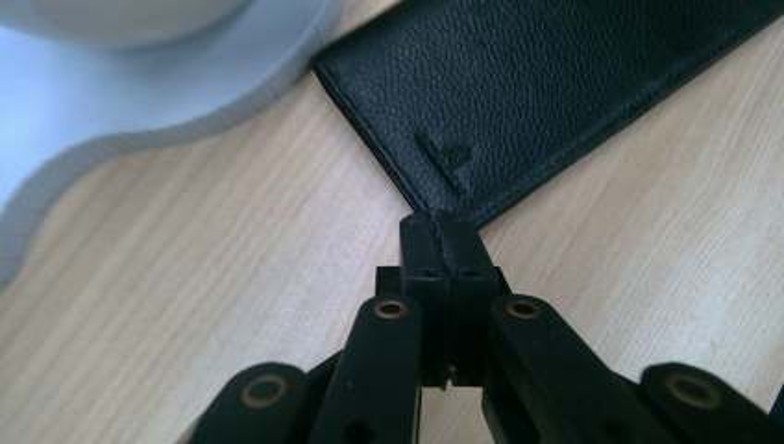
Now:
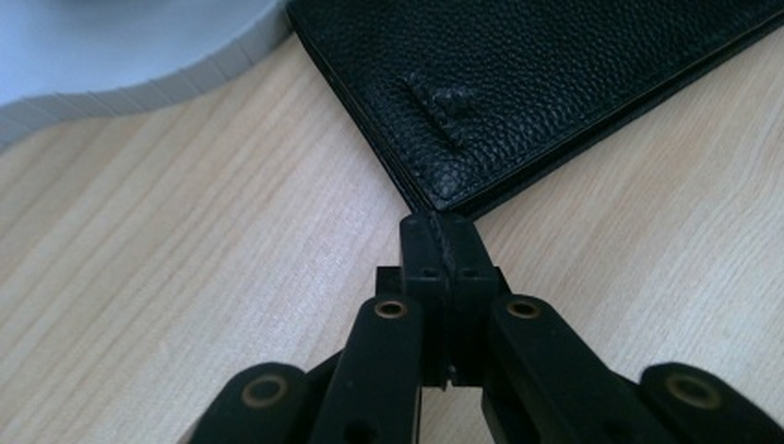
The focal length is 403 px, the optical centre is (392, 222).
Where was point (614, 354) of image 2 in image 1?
[596, 336]
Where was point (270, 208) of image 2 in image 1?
[298, 220]
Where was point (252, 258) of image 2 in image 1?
[284, 263]
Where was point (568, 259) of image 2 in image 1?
[554, 257]
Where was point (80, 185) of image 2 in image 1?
[139, 207]
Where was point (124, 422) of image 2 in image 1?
[185, 403]
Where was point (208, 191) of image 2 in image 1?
[245, 208]
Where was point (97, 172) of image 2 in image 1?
[152, 196]
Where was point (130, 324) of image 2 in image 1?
[186, 322]
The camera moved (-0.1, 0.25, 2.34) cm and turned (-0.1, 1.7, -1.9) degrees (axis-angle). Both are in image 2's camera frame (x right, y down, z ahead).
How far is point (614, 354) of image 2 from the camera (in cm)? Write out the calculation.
In image 1: (596, 336)
Lens distortion: small
Without the rotation = (596, 336) rotated by (0.1, -1.7, 1.9) degrees = (577, 340)
Parallax in x = 577 - 614 = -37 px
Pixels from centre = 577 - 392 = 185 px
Depth = (focal length * move right - pixels from centre * move ahead) / parallax = (403 * (-0.1) - 185 * 2.34) / (-37) = (-40.3 - 432.9) / (-37) = -473.2 / (-37) = 12.8 cm
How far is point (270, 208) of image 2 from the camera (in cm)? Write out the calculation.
In image 1: (298, 220)
Lens distortion: small
Without the rotation = (298, 220) rotated by (0.1, -1.7, 1.9) degrees = (285, 216)
Parallax in x = 285 - 270 = 15 px
Pixels from centre = 285 - 392 = -107 px
Depth = (focal length * move right - pixels from centre * move ahead) / parallax = (403 * (-0.1) - (-107) * 2.34) / 15 = (-40.3 - (-250.38)) / 15 = 210.08 / 15 = 14.0 cm
